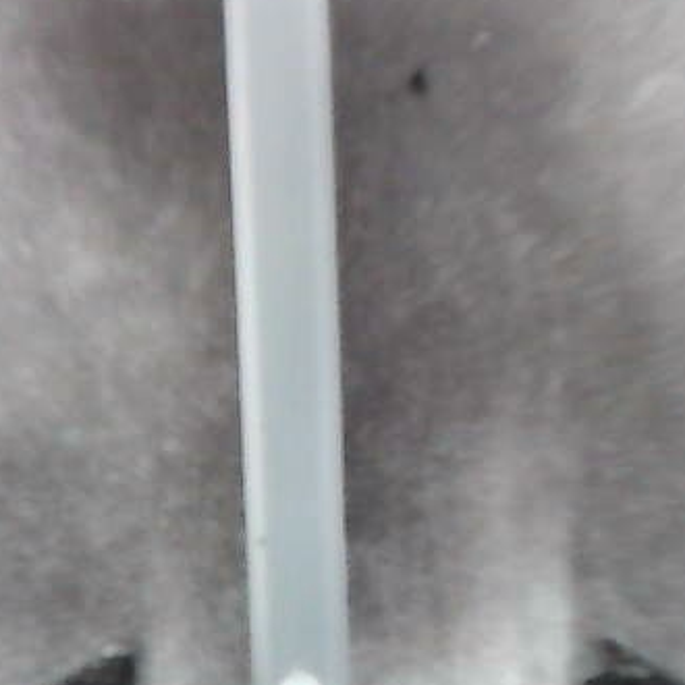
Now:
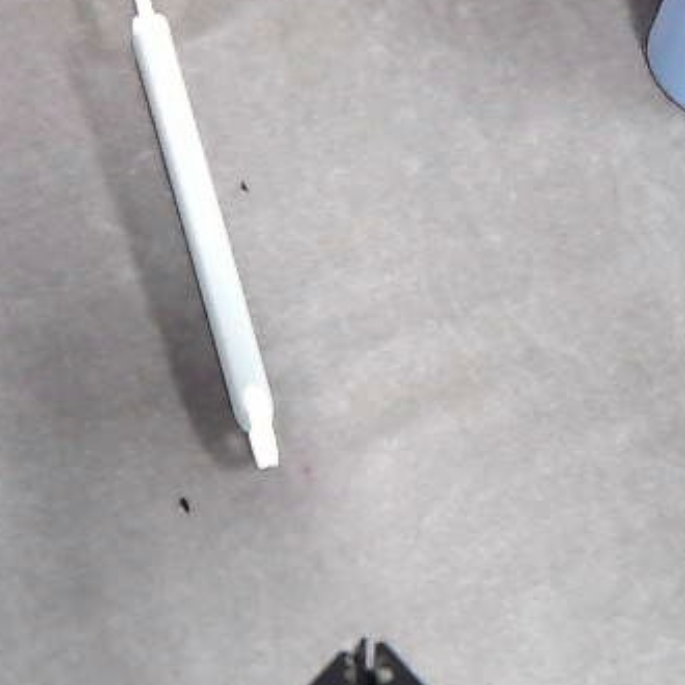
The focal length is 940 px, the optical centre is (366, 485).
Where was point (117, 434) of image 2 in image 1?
out of view
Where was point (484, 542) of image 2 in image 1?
out of view
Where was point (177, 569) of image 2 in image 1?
out of view
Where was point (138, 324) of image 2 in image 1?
[98, 404]
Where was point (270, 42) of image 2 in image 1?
out of view
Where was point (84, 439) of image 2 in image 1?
out of view
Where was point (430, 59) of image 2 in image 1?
out of view
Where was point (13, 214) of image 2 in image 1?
out of view
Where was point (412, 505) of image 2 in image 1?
out of view
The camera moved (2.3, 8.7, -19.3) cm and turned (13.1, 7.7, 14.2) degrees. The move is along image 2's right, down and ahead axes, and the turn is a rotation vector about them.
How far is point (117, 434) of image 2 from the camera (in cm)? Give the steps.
Match in image 1: out of view, so can't triangulate
Depth ≈ 31.3 cm
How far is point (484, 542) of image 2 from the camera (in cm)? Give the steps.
Match in image 1: out of view, so can't triangulate
Depth ≈ 32.4 cm
